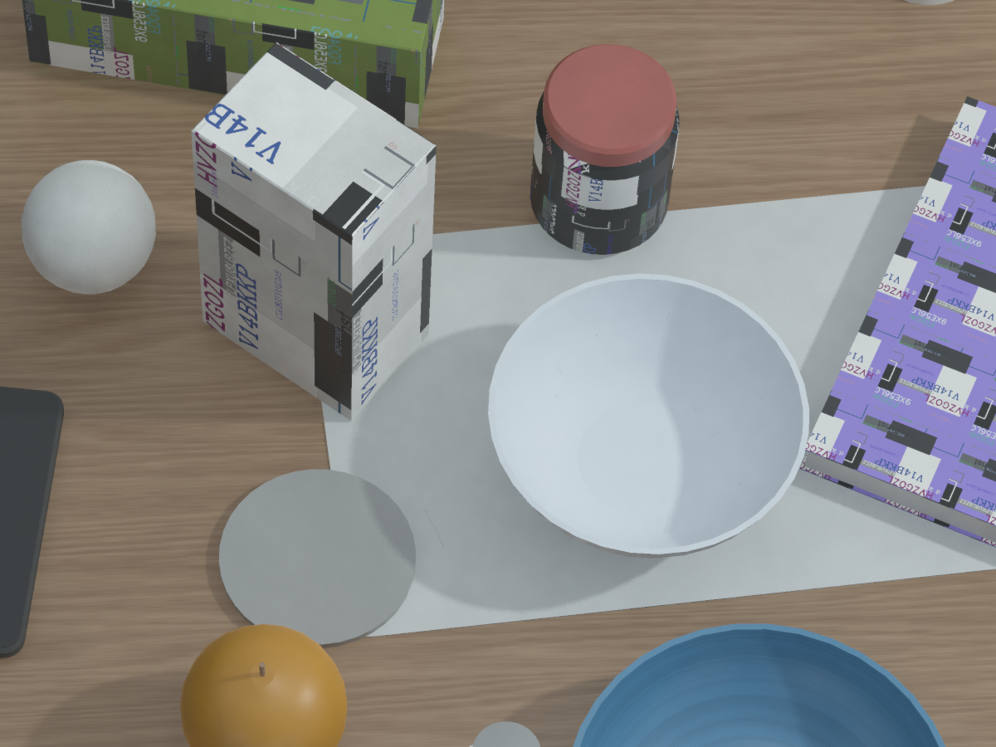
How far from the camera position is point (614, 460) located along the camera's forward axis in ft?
6.084

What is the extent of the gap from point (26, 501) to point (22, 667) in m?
0.085

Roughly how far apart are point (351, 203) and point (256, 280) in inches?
4.28

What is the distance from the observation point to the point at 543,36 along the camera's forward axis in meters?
1.986

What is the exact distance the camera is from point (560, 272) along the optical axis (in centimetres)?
191.2

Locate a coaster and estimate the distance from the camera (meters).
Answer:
(318,556), 1.822 meters

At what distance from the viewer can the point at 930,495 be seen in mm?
1832

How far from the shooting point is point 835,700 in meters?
1.776

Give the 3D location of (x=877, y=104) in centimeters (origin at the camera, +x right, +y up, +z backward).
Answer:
(19.9, 14.1, -197.2)

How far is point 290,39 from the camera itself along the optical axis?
190.4cm

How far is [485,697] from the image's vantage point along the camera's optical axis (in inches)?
70.60

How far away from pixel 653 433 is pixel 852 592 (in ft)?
0.416

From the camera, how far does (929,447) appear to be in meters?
1.845

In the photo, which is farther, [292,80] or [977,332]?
[977,332]

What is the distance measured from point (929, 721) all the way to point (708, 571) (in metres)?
0.145

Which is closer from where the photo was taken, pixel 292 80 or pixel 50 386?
pixel 292 80

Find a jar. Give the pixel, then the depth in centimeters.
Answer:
[604, 149], 183.6 centimeters

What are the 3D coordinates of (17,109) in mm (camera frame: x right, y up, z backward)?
(-249, 137, -1951)
